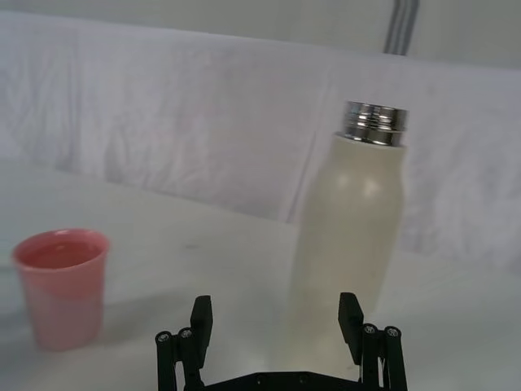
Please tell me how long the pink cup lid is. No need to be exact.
10 centimetres
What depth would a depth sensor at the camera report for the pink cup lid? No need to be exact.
24 centimetres
